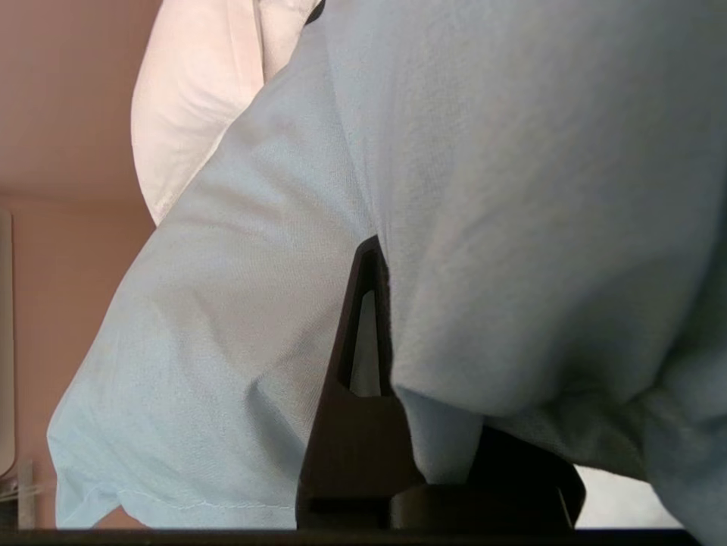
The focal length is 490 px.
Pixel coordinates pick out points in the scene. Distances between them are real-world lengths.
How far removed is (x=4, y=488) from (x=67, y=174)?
146.1 cm

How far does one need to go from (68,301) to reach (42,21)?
3.614 feet

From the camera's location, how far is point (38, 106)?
2.076m

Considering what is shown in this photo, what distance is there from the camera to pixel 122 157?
236.3 cm

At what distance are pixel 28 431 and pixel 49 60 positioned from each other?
1453 mm

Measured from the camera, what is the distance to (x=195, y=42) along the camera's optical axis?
96.1cm

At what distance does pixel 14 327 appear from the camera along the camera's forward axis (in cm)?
182.8

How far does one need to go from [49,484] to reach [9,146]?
1.481m

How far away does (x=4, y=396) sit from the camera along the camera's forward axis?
163.3cm

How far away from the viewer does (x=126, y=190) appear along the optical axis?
250.9cm

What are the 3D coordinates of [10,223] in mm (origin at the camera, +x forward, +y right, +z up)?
(2166, -1578, 221)

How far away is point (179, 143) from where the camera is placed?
3.727 ft

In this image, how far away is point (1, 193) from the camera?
2246 millimetres

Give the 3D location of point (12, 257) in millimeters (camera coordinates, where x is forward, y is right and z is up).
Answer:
(2041, -1477, 65)

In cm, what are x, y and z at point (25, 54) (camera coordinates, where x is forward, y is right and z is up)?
(193.0, -134.8, 87.0)

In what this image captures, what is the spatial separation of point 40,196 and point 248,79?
1.978m

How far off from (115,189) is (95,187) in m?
0.093

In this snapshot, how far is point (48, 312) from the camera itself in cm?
193.2

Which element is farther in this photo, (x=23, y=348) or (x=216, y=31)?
(x=23, y=348)
